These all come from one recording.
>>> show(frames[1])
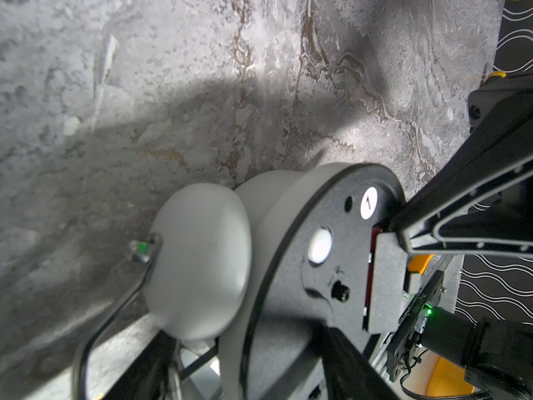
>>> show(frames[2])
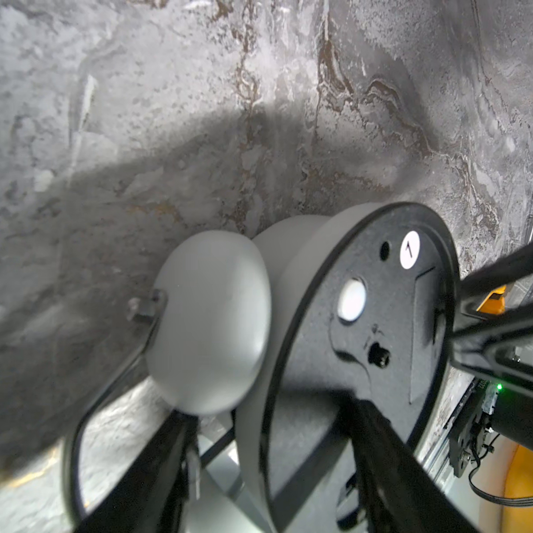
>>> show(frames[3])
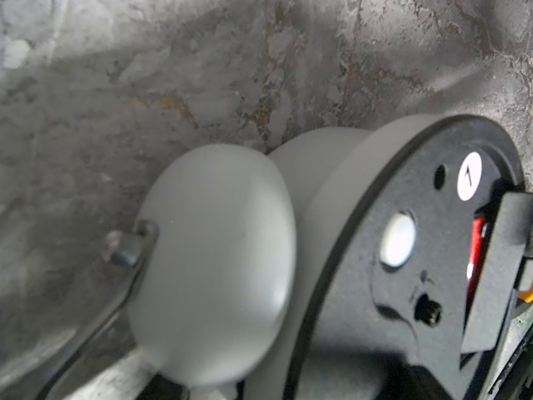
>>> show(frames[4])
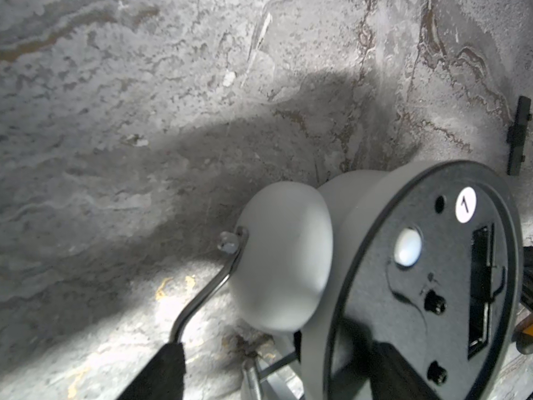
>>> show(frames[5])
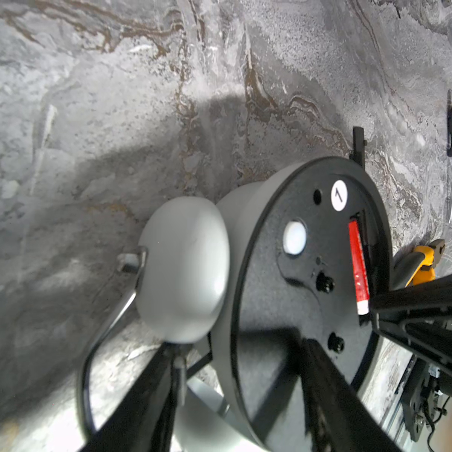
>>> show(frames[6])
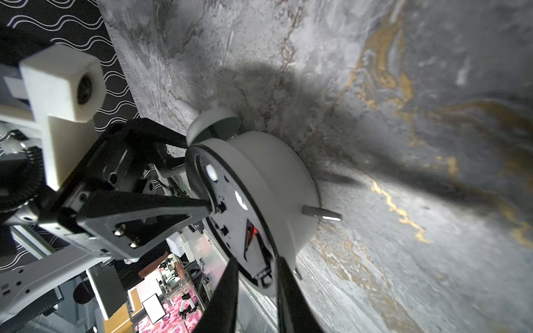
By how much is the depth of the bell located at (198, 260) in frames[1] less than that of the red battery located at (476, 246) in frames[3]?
4.7 cm.
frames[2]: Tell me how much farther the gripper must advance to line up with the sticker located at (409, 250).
2.8 cm.
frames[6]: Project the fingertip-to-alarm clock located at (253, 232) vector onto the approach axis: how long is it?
2.2 cm.
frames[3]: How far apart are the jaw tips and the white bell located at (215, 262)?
4.9 cm.
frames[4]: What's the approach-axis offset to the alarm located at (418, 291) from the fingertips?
2.0 cm.
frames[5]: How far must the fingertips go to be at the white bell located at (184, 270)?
4.4 cm.
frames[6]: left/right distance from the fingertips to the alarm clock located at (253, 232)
Left by 0.4 cm.
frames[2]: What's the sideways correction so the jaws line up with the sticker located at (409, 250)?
Right by 4.5 cm.
